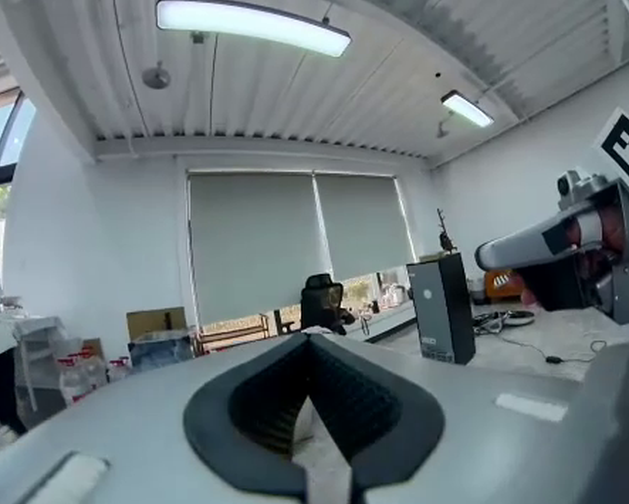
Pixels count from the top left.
How far from the point at (261, 48) is the point at (144, 322), in metres? Answer in JSON.
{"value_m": 2.62}
If I'm looking through this camera, how far away is the point at (317, 266), in metres? Answer in JSON.
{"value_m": 2.78}
What depth does the camera see the point at (190, 128) at, in metres? Answer in JSON.
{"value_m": 1.87}
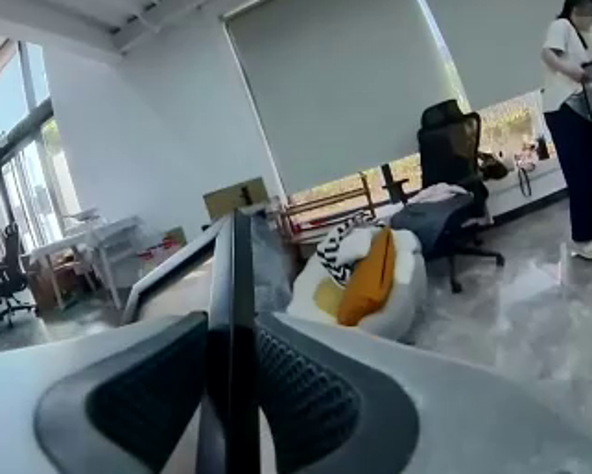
How far from the point at (107, 34) is the point at (277, 159), in metres? Answer in JSON.
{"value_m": 2.05}
If I'm looking through this camera, how far away is the point at (6, 297), in metres? Answer in JSON.
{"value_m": 2.09}
What depth does the camera see the point at (277, 159) at, in metres? Answer in JSON.
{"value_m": 2.32}
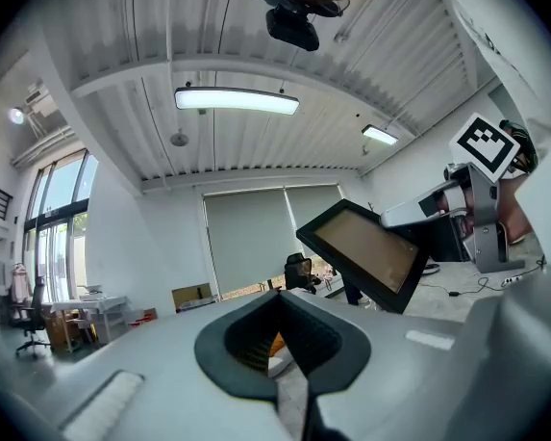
How far from the point at (305, 146) is the point at (174, 186), in metres? Answer in JSON.
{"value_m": 2.38}
If I'm looking through this camera, how far away is the point at (395, 196), in metres? Answer in JSON.
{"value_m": 3.19}
What depth does the camera see the point at (174, 186) at, in metres? Answer in JSON.
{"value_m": 2.12}
